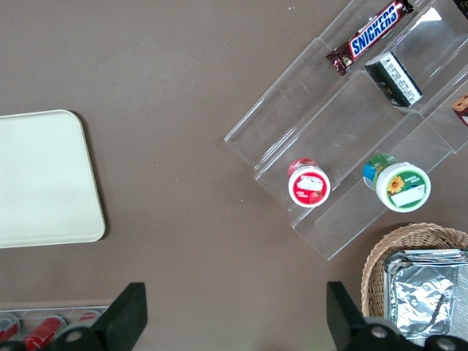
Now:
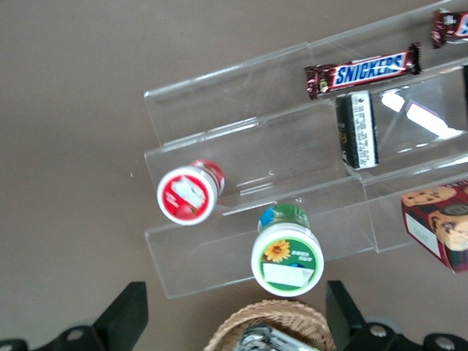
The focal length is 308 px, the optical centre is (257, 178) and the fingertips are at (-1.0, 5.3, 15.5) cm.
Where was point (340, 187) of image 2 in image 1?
[406, 124]
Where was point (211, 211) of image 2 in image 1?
[330, 187]
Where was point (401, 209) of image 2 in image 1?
[456, 115]
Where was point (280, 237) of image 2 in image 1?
[392, 175]
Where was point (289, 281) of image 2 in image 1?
[412, 199]
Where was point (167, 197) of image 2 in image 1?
[298, 194]
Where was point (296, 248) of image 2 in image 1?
[406, 177]
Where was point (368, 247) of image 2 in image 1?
[447, 153]
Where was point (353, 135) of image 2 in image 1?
[395, 85]
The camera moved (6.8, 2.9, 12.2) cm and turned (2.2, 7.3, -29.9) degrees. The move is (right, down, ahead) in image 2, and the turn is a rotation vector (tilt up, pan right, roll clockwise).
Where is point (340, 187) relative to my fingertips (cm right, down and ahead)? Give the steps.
Same point in image 1: (406, 124)
Lens distortion: small
Without the rotation = (406, 124) rotated by (-2.2, -7.3, 29.9) degrees = (365, 205)
Parallax in x = 365 - 340 = 25 px
Pixels from centre = 365 - 257 = 108 px
Depth = (focal length × move right - pixels from centre × move ahead) / parallax = (308 × 6.8 - 108 × 12.2) / 25 = (2094.4 - 1317.6) / 25 = 776.8 / 25 = 31.1 cm
Right of the camera = (x - centre x) × depth / focal length = (340 - 257) × 31.1 / 308 = 8.4 cm
Down from the camera = (y - centre y) × depth / focal length = (187 - 178) × 31.1 / 308 = 0.9 cm
From the fingertips = (right, down, depth) - fingertips = (8.4, 0.9, 31.1) - (-1.0, 5.3, 15.5) = (9.4, -4.4, 15.6) cm
Is that point where the fingertips would close? no
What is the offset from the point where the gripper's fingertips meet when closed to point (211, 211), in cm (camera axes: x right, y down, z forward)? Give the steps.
Same point in image 1: (330, 187)
Lens distortion: small
Without the rotation = (330, 187) rotated by (-2.2, -7.3, 29.9) degrees = (275, 223)
Parallax in x = 275 - 211 = 64 px
Pixels from centre = 275 - 257 = 18 px
Depth = (focal length × move right - pixels from centre × move ahead) / parallax = (308 × 6.8 - 18 × 12.2) / 64 = (2094.4 - 219.6) / 64 = 1874.8 / 64 = 29.3 cm
Right of the camera = (x - centre x) × depth / focal length = (211 - 257) × 29.3 / 308 = -4.4 cm
Down from the camera = (y - centre y) × depth / focal length = (211 - 178) × 29.3 / 308 = 3.1 cm
From the fingertips = (right, down, depth) - fingertips = (-4.4, 3.1, 29.3) - (-1.0, 5.3, 15.5) = (-3.4, -2.2, 13.8) cm
Is that point where the fingertips would close? no
